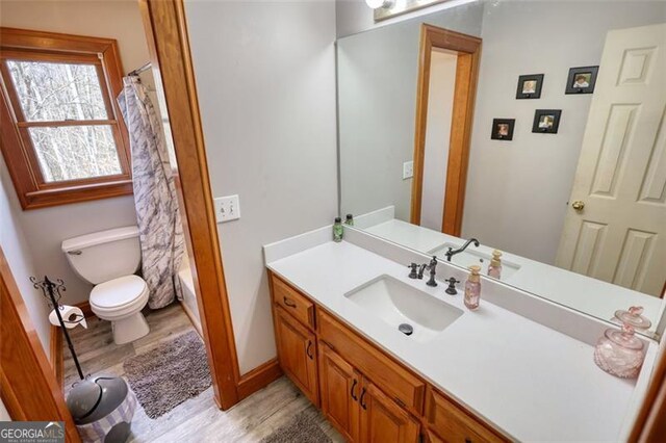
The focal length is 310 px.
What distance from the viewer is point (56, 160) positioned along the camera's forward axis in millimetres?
2381

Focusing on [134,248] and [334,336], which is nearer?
[334,336]

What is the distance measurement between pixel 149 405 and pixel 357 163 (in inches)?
74.5

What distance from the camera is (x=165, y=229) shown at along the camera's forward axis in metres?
2.54

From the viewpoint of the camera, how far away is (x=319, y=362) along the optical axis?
4.89ft

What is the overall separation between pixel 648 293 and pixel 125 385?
2.31 meters

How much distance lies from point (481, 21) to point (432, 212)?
2.81 ft

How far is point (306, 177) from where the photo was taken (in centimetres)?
175

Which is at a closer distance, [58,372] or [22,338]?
[22,338]

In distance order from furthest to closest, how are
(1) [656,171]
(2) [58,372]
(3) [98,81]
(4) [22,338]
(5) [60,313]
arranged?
(3) [98,81] > (2) [58,372] > (5) [60,313] > (4) [22,338] > (1) [656,171]

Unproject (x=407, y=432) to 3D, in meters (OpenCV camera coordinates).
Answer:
(0.26, 0.74, 1.08)

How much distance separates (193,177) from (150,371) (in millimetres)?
1503

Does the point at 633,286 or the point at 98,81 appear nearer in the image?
the point at 633,286

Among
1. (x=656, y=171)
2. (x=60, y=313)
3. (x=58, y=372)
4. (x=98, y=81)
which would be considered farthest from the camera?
(x=98, y=81)

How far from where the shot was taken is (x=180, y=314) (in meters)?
2.64

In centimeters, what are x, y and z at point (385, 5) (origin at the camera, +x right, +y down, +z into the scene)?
(25, -104, 147)

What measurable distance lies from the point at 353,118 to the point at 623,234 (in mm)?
1341

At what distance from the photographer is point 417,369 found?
97cm

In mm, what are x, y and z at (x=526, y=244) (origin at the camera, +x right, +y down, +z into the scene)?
(805, 98, 1280)

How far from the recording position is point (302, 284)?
148cm

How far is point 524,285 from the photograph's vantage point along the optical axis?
122 centimetres

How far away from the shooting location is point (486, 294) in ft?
4.27

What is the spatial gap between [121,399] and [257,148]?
1451 millimetres
